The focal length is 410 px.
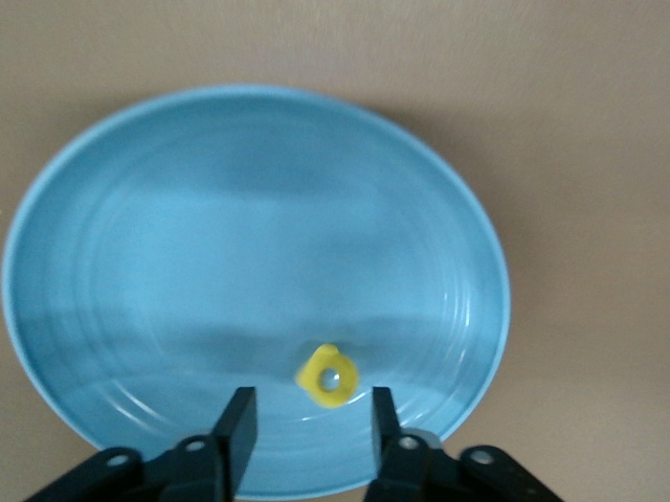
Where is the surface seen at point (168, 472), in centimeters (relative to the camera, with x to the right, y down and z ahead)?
(-4.5, 5.7, 10.6)

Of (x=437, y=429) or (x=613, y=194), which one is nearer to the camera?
(x=613, y=194)

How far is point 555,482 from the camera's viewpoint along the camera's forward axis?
0.26 meters

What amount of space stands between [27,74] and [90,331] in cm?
10.3

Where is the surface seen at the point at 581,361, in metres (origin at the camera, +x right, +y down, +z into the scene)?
(0.128, 0.056, 0.211)

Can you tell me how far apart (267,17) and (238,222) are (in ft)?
0.25

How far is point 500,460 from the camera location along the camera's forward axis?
10.5cm

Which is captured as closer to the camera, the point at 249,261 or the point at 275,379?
the point at 249,261

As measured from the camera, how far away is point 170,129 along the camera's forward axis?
5.48 inches

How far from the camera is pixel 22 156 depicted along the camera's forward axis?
6.02 inches

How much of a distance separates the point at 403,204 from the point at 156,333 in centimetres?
12.6

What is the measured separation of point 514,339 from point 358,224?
0.10 metres

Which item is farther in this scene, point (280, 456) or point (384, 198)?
point (280, 456)

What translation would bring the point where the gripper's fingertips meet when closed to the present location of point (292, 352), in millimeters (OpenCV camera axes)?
(-12, -15, 31)

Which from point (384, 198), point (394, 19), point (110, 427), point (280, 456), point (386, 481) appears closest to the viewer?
point (386, 481)

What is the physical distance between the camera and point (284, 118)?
14.2 cm

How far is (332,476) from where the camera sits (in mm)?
209

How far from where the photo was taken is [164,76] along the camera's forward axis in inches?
5.64

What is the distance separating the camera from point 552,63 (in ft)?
0.48

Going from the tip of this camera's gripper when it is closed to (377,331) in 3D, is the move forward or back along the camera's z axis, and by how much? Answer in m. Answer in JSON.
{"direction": "forward", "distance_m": 0.026}

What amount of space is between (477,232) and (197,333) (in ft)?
0.43

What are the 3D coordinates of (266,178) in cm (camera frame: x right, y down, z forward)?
(-2.8, -3.0, 15.7)

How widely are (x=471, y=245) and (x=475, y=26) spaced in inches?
3.08

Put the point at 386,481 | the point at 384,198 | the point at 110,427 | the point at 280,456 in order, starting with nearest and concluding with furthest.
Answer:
the point at 386,481, the point at 384,198, the point at 110,427, the point at 280,456

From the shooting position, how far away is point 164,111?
0.13m

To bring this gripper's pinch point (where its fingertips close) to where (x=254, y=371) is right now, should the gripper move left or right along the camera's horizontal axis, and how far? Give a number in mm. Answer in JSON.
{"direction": "left", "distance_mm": 31}

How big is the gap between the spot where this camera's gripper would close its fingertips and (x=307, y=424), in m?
0.06
